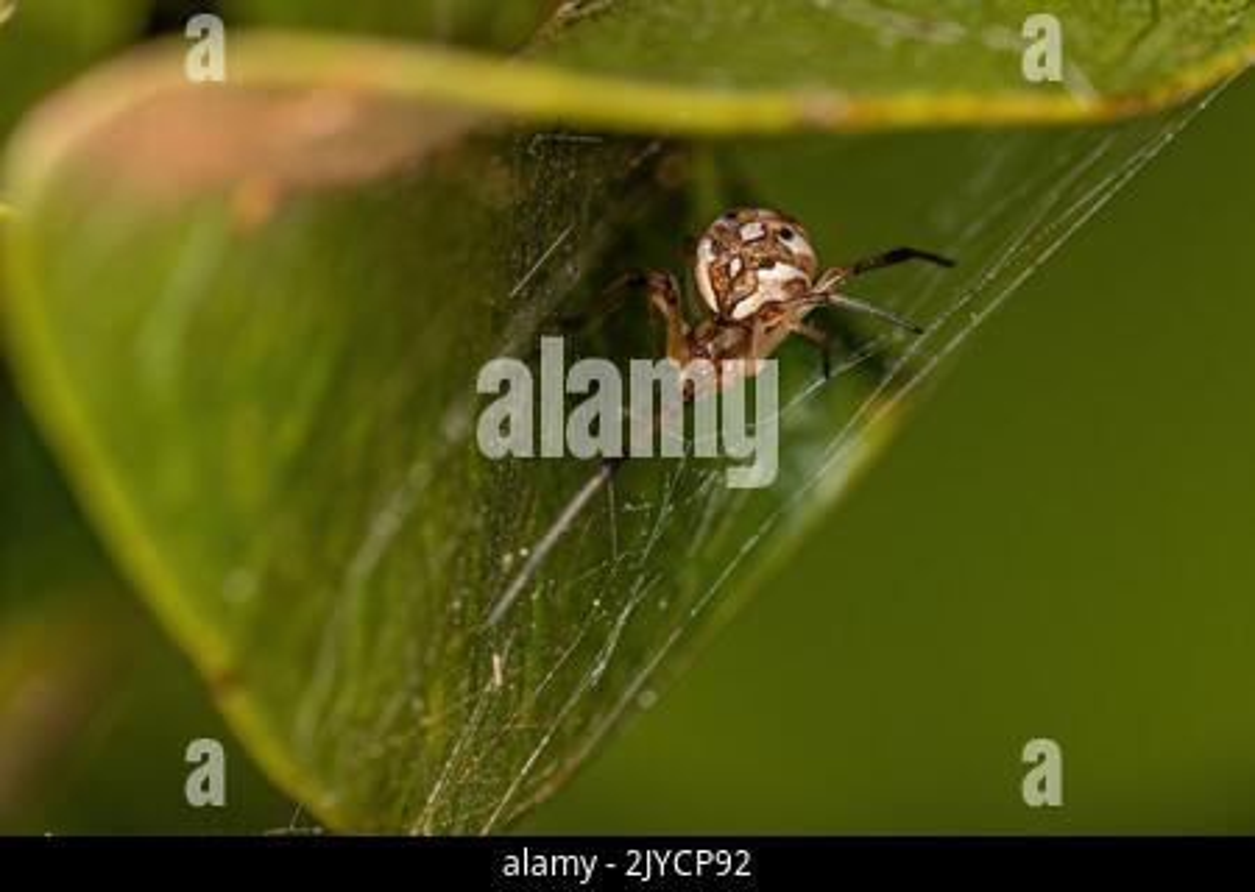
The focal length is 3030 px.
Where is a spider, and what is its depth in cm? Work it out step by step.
Pixel: (737, 321)
Edges: (486, 623), (810, 243)
Span in pixels = sqrt((810 - 486)^2 + (623 - 243)^2) = 499 px
Physical span ≈ 1.6 cm
Depth = focal length * physical span / span in pixels = 3030 * 1.6 / 499 = 9.7 cm
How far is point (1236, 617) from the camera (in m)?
0.101
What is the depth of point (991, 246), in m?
0.096
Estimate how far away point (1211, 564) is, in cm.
10.2
